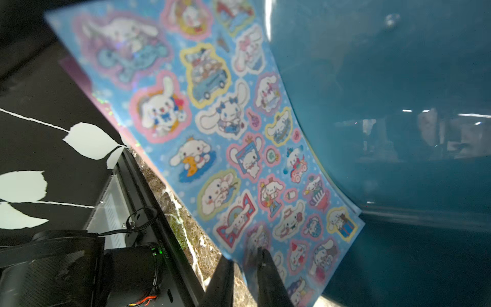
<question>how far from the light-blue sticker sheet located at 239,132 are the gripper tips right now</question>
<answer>The straight-line distance between the gripper tips and the light-blue sticker sheet located at 239,132 is 6.3 centimeters.</answer>
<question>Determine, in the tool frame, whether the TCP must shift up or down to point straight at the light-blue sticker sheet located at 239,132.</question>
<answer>To aim directly at the light-blue sticker sheet located at 239,132, the end effector must shift, in its own frame, up.</answer>
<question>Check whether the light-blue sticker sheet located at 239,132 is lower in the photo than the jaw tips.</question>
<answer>No.</answer>
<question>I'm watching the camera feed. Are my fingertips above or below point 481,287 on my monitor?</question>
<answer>In the image, the fingertips are above point 481,287.</answer>
